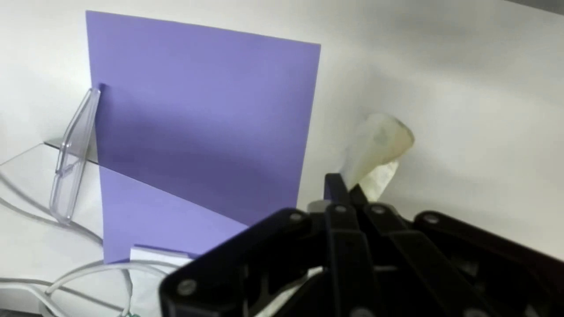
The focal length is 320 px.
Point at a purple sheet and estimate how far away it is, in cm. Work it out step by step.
Location: (206, 101)
Edge pixels: (98, 106), (307, 138)
Size in the image = sqrt((307 - 98)^2 + (138 - 106)^2) = 211 px
True size ≈ 25.3 cm
Depth = focal length * true size / size in the image = 320 * 25.3 / 211 = 38.4 cm
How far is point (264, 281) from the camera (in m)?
0.109
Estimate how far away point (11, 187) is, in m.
0.418
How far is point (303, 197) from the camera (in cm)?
43.6
